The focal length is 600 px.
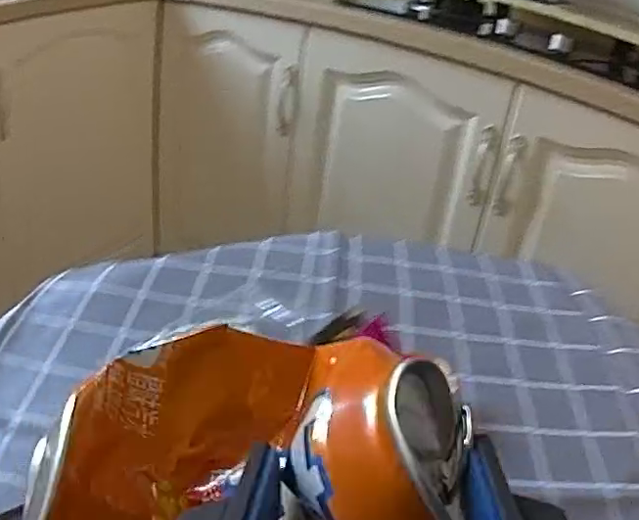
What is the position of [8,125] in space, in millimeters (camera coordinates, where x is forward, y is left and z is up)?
(1040, 604, 267)

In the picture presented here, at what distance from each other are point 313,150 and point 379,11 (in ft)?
0.967

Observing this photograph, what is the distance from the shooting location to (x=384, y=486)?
10.0 centimetres

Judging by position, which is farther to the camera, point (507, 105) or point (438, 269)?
point (507, 105)

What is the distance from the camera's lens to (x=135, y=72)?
49.34 inches

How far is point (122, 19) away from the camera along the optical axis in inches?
45.68

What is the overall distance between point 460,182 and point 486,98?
15.5 cm

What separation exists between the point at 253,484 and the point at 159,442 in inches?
1.58

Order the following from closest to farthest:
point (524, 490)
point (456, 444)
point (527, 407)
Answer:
1. point (456, 444)
2. point (524, 490)
3. point (527, 407)

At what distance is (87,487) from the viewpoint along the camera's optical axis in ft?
0.401

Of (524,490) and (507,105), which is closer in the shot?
(524,490)

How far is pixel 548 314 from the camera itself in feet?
1.311

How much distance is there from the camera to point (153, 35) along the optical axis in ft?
4.104

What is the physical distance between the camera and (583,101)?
0.816 metres

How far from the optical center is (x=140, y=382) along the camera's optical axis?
0.454 ft

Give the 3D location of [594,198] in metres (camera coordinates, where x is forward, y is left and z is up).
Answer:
(0.864, -0.423, 0.101)

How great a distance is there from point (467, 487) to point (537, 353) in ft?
0.922

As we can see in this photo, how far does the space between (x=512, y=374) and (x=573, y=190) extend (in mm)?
633

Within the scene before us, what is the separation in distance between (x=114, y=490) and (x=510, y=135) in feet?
2.937

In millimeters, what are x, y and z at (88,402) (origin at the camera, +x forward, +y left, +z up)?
(133, 55, -33)

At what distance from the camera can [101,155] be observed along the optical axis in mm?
1271

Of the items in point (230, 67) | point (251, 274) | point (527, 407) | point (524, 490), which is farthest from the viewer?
point (230, 67)

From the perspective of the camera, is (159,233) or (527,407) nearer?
(527,407)
